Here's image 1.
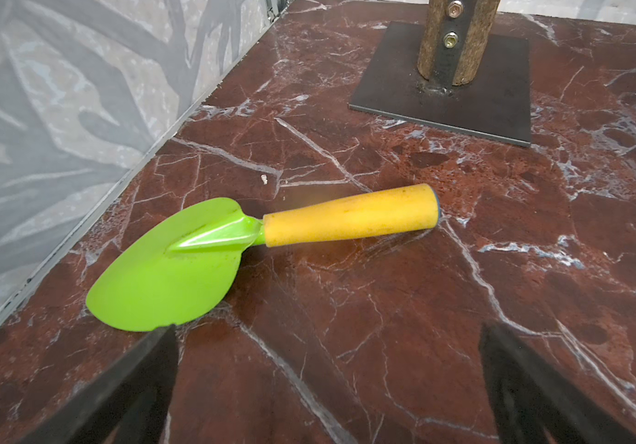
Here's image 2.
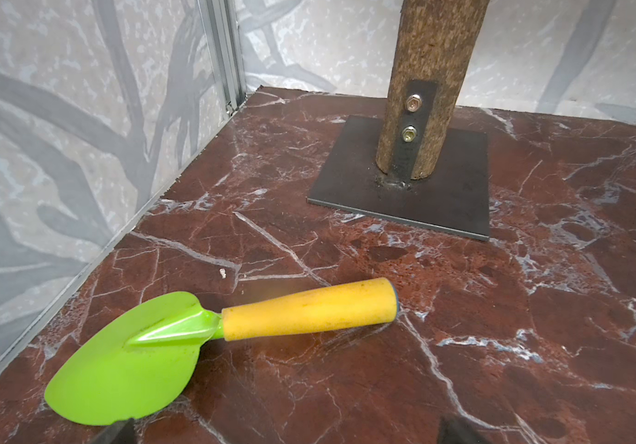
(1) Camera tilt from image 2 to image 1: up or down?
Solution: down
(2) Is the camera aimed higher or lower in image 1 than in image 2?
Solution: lower
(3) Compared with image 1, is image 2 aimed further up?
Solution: yes
